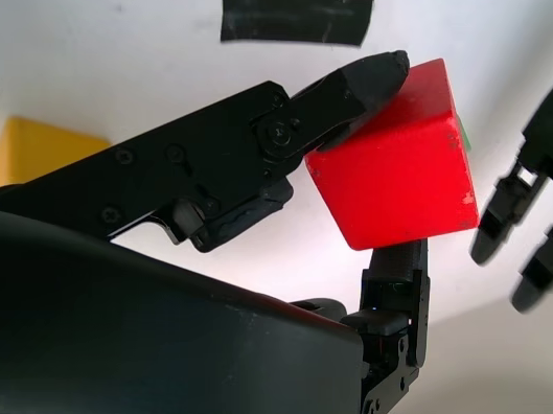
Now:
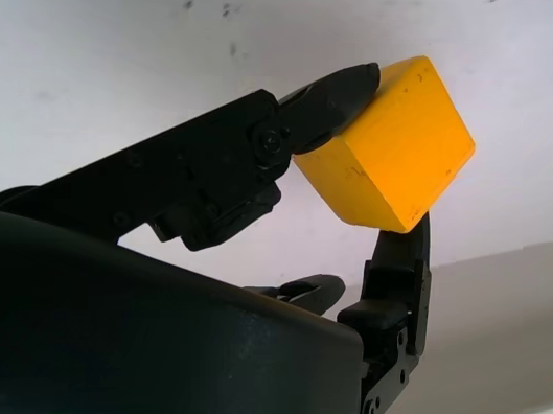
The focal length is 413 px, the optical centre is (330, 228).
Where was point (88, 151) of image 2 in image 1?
out of view
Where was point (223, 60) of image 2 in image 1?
hidden
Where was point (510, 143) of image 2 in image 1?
[339, 258]
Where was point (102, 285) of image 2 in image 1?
on the gripper
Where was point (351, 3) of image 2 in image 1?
hidden
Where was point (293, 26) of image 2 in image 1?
hidden
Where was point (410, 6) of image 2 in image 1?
hidden
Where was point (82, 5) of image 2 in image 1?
out of view
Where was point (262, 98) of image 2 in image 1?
on the gripper
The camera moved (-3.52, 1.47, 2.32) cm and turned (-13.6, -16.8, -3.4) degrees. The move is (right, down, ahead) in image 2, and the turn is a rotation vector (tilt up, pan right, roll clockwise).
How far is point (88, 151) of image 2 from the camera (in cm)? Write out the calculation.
Same point in image 1: out of view, so can't triangulate
Estimated depth ≈ 27.1 cm
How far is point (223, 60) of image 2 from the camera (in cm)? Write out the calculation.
Same point in image 1: hidden, so can't triangulate
Estimated depth ≈ 23.2 cm
